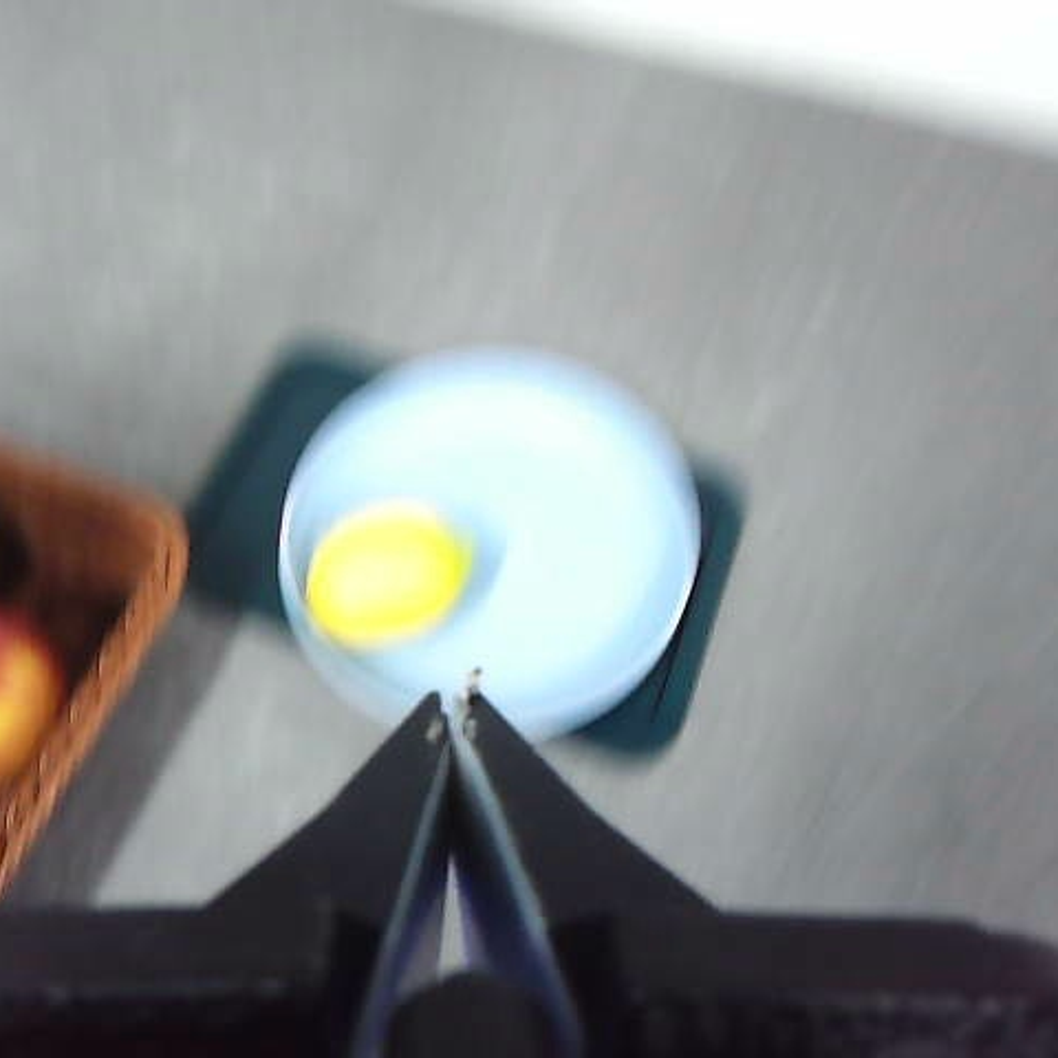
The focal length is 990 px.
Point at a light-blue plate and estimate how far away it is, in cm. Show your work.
Position in the image: (571, 490)
Edge pixels: (282, 516), (694, 562)
Span in pixels = √((694 - 282)² + (562 - 516)²) = 415 px
Real span ≈ 19.7 cm
Depth = focal length · real span / span in pixels = 990 · 19.7 / 415 = 47.0 cm
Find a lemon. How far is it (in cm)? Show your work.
Position in the image: (389, 571)
Edge pixels: (333, 640), (436, 514)
Span in pixels = √((436 - 333)² + (640 - 514)²) = 163 px
Real span ≈ 7.3 cm
Depth = focal length · real span / span in pixels = 990 · 7.3 / 163 = 44.3 cm
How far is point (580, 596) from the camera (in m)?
0.479
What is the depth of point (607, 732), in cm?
45.2
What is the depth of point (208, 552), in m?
0.501
